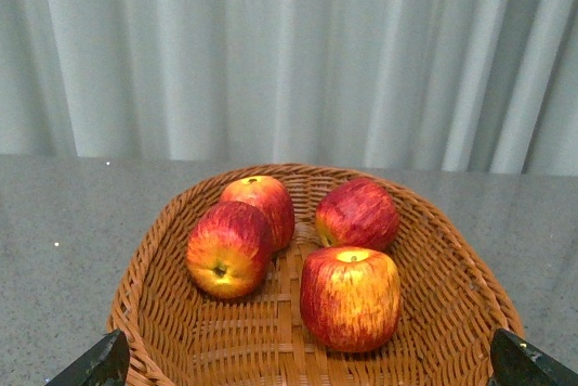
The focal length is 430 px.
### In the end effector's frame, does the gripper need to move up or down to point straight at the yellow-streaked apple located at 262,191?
Down.

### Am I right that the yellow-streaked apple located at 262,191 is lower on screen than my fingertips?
No.

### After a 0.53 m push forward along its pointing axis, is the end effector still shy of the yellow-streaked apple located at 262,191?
No.

